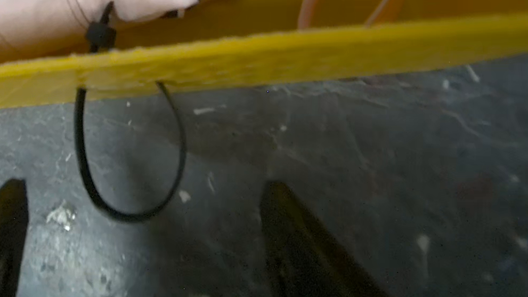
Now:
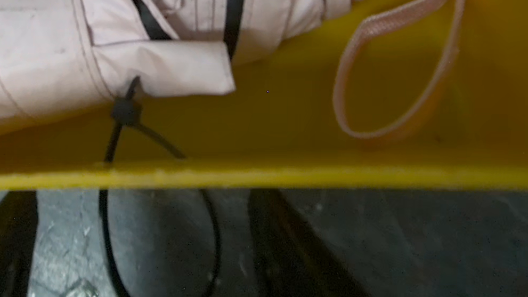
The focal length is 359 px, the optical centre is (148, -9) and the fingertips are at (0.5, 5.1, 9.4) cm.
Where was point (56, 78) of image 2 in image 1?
[34, 3]
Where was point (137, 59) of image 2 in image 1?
out of view
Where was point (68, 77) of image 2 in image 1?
[46, 1]
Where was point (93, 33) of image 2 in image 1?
out of view
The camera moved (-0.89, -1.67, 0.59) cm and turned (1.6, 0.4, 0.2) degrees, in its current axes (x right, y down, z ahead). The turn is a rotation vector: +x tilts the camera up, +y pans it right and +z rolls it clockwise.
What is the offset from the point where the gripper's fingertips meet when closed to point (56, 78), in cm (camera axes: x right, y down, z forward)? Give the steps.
Match in image 1: (34, 3)
Lens distortion: small, but non-square pixels can throw off triangulation
Depth by eye ≈ 9.8 cm
Right of the camera ≈ -2.5 cm
Down from the camera ≈ 2.2 cm
Offset = (right, down, depth) - fingertips = (-2.5, 2.2, 9.8) - (0.5, 5.1, 9.4) = (-3.0, -2.9, 0.4) cm
Between the fingers? no
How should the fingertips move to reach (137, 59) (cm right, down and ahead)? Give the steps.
Match in image 1: out of view, so can't triangulate
Depth by eye ≈ 9.5 cm
Right of the camera = (x - centre x) × depth / focal length = (137 - 148) × 9.5 / 359 = -0.3 cm
Down from the camera = (y - centre y) × depth / focal length = (59 - (-9)) × 9.5 / 359 = 1.8 cm
Offset = (right, down, depth) - fingertips = (-0.3, 1.8, 9.5) - (0.5, 5.1, 9.4) = (-0.8, -3.3, 0.1) cm
Between the fingers? no
